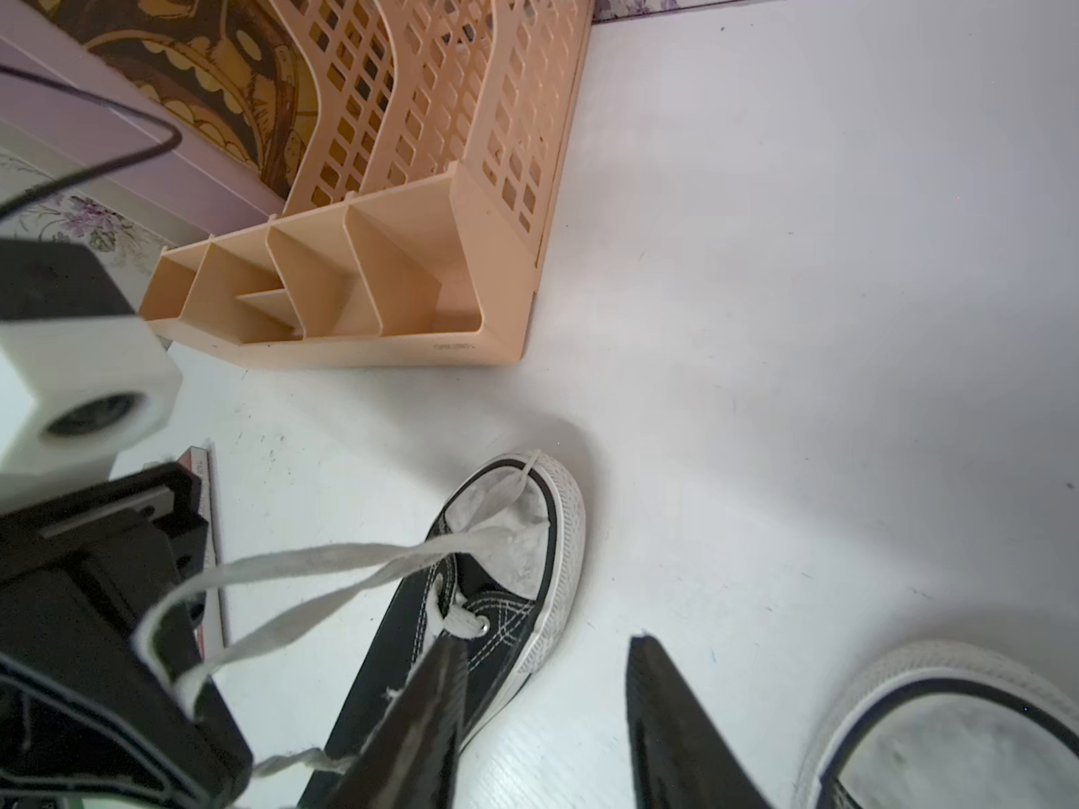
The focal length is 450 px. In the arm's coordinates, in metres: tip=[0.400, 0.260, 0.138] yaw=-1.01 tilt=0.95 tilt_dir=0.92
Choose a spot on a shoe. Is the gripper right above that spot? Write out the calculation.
Shoe: pixel (493, 599)
Spot straight below the gripper: (669, 634)
Gap right in the image ≈ -0.068 m
Gap up in the image ≈ 0.013 m
Image right, in the arm's axes = (cos(yaw), sin(yaw)) = (cos(-1.01), sin(-1.01)) = (0.532, -0.847)
Image up, in the arm's axes = (-sin(yaw), cos(yaw)) = (0.847, 0.532)
Move = gap right * image right + gap up * image up = -0.068 * (0.532, -0.847) + 0.013 * (0.847, 0.532) = (-0.025, 0.065) m
New position = tip + move = (0.400, 0.260) + (-0.025, 0.065) = (0.375, 0.325) m
Length of the move = sqrt((-0.025)^2 + 0.065^2) = 0.070 m
Lined up (within 0.02 m)? 0.070 >= 0.02, so no
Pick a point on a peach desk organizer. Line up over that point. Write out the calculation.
Peach desk organizer: pixel (394, 267)
Spot straight below the gripper: (669, 634)
Gap right in the image ≈ -0.146 m
Gap up in the image ≈ 0.204 m
Image right, in the arm's axes = (cos(yaw), sin(yaw)) = (cos(-1.01), sin(-1.01)) = (0.532, -0.847)
Image up, in the arm's axes = (-sin(yaw), cos(yaw)) = (0.847, 0.532)
Move = gap right * image right + gap up * image up = -0.146 * (0.532, -0.847) + 0.204 * (0.847, 0.532) = (0.095, 0.232) m
New position = tip + move = (0.400, 0.260) + (0.095, 0.232) = (0.495, 0.492) m
Length of the move = sqrt(0.095^2 + 0.232^2) = 0.251 m
Already lined up (within 0.02 m)? 0.251 >= 0.02, so no
